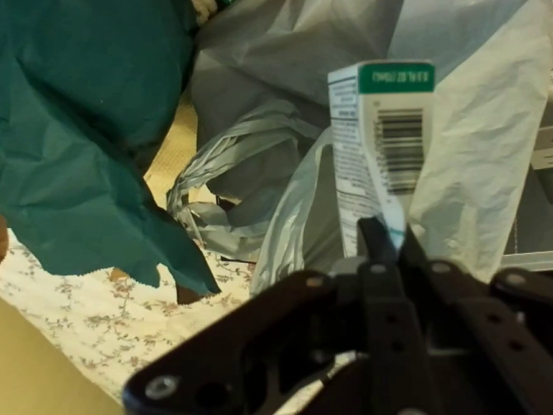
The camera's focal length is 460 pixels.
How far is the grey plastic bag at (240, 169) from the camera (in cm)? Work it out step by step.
True span ≈ 13.0 cm
Endpoints: (202, 244), (276, 100)
Apparent span = √((276 − 202)² + (244 − 100)²) = 162 px
Distance = focal length × true span / apparent span = 460 × 13.0 / 162 = 36.9 cm
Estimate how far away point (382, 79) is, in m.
0.14
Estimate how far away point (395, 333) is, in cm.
9.3
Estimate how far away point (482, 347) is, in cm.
9.0
